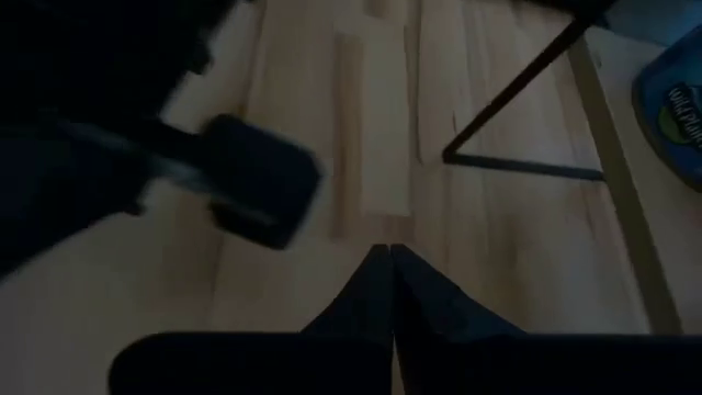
(1) What's the camera depth reading for the shelf leg located at (508, 98)? Give it in meters. Just the number.
Solution: 0.256
(2) What's the camera depth reading for the point at (361, 48)? Give it in meters. Just the number.
Solution: 0.330
(3) What's the camera depth reading for the point at (136, 241)? Give it in meters. Just the number.
Solution: 0.222
(4) What's the camera depth reading for the point at (54, 375)? Give it in meters. Just the number.
Solution: 0.189
